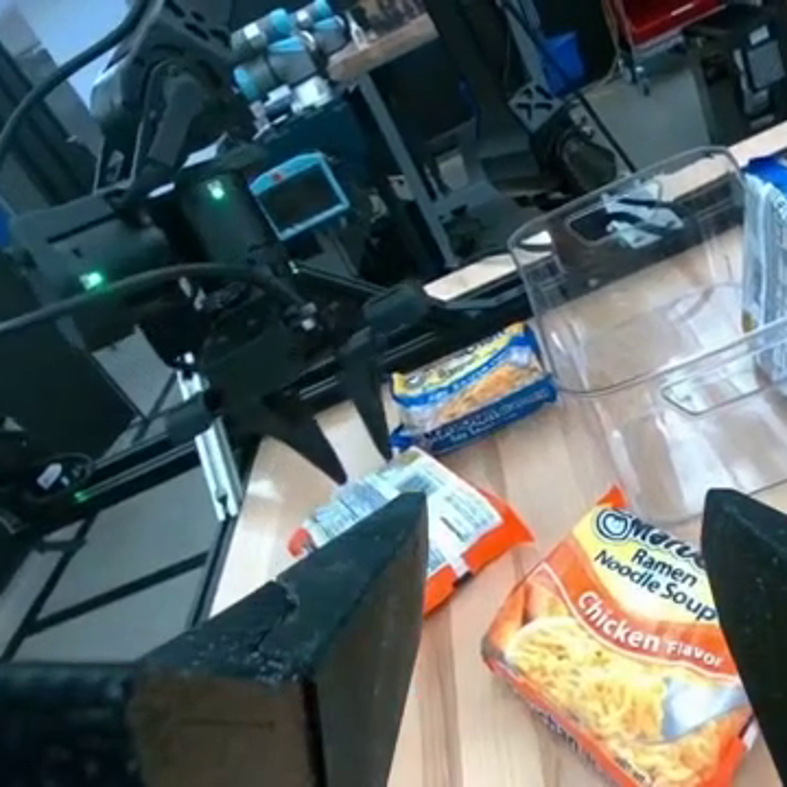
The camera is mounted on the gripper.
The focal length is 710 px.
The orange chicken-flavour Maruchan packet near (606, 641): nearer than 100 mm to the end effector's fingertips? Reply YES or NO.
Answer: NO.
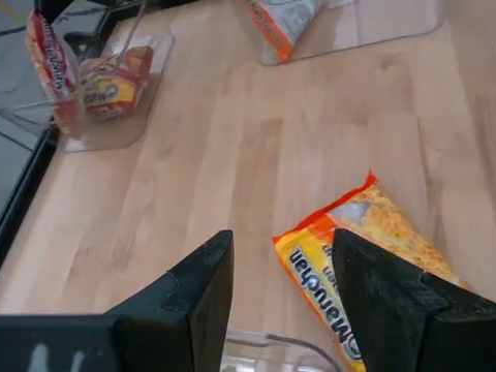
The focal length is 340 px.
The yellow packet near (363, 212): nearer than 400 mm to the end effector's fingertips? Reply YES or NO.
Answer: YES.
